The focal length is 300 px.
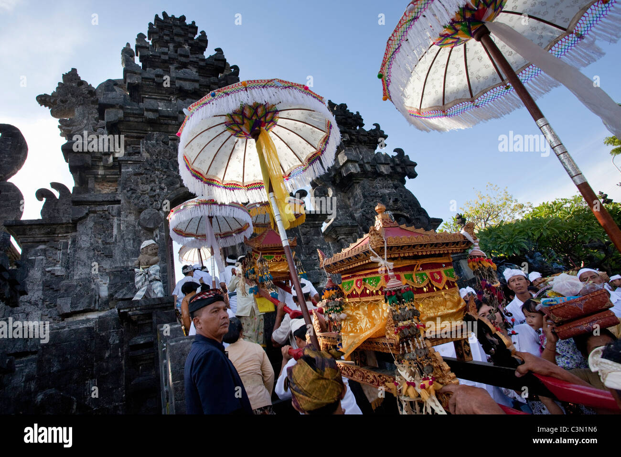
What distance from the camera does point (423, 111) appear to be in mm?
4129

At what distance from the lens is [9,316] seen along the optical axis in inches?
244

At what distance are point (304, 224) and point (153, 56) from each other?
8218 mm

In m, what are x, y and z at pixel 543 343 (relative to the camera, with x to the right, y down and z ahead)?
(2.54, 1.26, 3.26)

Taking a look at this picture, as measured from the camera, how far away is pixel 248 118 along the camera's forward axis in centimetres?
412

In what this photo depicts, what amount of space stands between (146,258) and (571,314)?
7.51m

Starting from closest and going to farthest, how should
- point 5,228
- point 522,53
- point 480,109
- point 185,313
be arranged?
point 522,53 < point 480,109 < point 185,313 < point 5,228

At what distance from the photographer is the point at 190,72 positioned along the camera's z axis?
10.9 meters

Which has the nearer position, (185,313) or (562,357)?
(562,357)

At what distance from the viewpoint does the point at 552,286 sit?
8.55 feet

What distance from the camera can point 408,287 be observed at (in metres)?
2.68

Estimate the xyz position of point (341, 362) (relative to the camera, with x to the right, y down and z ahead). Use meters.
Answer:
(0.43, 1.84, 4.14)

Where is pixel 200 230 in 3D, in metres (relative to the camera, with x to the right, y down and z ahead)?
(-2.63, 0.04, 7.17)

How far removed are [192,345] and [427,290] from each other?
2461 millimetres

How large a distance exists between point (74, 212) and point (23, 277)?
3827 millimetres

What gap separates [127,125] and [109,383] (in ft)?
23.0

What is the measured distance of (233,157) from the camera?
195 inches

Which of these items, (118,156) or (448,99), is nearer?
(448,99)

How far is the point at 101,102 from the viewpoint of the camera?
8695mm

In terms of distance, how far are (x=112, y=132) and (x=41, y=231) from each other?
11.6 ft

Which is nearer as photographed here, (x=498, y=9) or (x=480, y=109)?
(x=498, y=9)

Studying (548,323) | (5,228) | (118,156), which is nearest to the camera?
(548,323)

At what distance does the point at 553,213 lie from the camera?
19.4m
